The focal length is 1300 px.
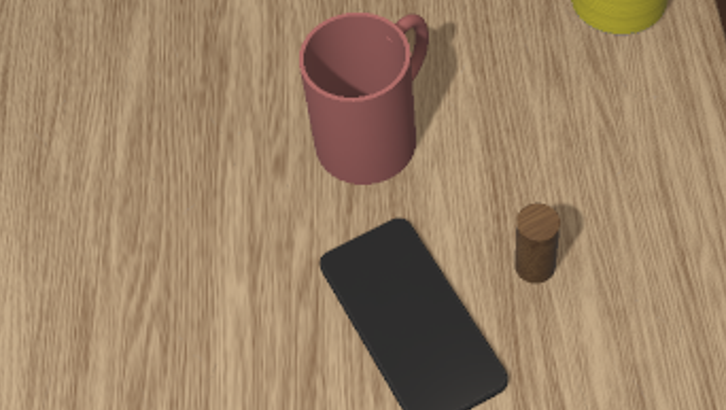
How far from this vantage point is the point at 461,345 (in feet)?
2.83

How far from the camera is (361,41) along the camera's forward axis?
0.91 metres

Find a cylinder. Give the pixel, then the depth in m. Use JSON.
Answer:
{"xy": [536, 243], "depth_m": 0.842}

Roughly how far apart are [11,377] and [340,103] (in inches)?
11.37

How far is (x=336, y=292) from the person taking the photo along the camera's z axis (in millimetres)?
890

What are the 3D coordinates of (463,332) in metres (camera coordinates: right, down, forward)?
(0.067, 0.084, 0.867)

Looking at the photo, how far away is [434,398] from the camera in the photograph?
84.5 cm

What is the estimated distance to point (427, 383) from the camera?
0.85 metres

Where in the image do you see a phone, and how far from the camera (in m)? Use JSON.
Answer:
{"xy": [412, 323], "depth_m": 0.873}

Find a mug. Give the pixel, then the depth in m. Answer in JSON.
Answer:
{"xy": [357, 69], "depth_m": 0.940}

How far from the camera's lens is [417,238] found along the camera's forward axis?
0.91 metres

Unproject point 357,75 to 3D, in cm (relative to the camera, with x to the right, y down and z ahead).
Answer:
(-0.4, -9.5, 94.7)

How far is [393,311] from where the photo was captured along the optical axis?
87.8cm

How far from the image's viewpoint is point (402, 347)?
864mm
